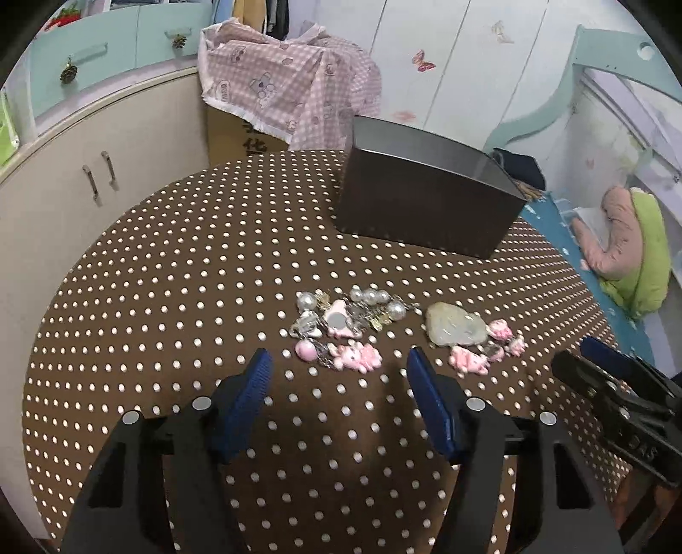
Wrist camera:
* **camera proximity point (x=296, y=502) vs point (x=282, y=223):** point (x=296, y=502)
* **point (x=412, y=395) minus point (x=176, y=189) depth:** -0.07 metres
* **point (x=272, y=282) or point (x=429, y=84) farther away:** point (x=429, y=84)
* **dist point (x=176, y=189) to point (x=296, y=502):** 0.26 metres
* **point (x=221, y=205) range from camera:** 0.20 metres
